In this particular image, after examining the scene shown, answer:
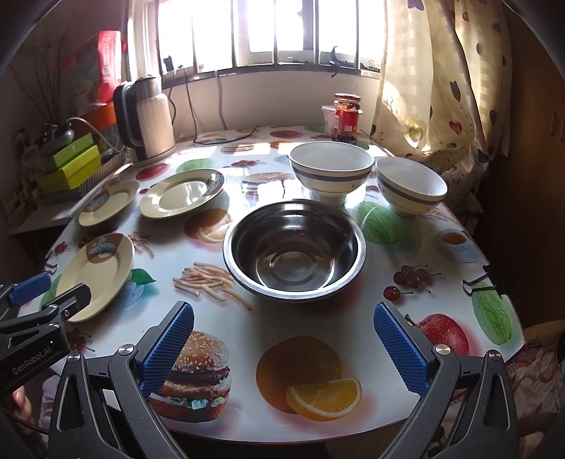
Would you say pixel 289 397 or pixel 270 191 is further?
pixel 270 191

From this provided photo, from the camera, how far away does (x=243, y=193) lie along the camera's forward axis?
327 mm

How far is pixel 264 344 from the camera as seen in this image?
0.160 metres

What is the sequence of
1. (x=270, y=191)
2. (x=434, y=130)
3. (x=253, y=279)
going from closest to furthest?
(x=253, y=279), (x=270, y=191), (x=434, y=130)

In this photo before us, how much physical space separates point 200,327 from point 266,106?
71.0cm

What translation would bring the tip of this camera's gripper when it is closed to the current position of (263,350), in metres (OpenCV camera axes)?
(-0.015, 0.051, 0.027)

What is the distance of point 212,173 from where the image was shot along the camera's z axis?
34.8 cm

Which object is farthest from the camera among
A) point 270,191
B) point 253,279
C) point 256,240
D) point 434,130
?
point 434,130

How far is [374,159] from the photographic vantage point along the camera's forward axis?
437 mm

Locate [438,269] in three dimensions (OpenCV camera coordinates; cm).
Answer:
(18.4, 3.5, 20.5)

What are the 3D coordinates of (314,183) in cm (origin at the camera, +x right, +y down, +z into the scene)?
(3.8, -6.6, 24.3)

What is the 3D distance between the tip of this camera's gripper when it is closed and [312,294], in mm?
29

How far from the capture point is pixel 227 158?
0.441m

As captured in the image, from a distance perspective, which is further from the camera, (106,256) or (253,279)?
(106,256)

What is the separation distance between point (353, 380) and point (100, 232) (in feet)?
1.335

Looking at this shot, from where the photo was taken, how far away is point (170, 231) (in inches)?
10.48

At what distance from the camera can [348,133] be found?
1.532 feet

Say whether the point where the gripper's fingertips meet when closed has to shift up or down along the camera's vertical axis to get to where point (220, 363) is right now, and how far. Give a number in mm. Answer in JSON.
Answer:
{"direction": "down", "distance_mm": 61}

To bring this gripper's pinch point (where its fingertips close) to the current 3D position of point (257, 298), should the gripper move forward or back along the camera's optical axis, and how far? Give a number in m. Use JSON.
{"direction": "forward", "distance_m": 0.063}

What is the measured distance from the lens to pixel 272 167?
39.6 cm

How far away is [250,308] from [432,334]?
0.171 meters

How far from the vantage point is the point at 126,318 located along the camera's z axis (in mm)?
169

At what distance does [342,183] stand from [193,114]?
2.238 feet

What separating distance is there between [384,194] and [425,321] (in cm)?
16.9

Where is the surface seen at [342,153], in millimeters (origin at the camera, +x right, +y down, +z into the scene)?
(88, -127, 292)

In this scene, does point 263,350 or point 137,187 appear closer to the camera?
point 263,350

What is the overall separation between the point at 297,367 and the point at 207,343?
2.98 inches
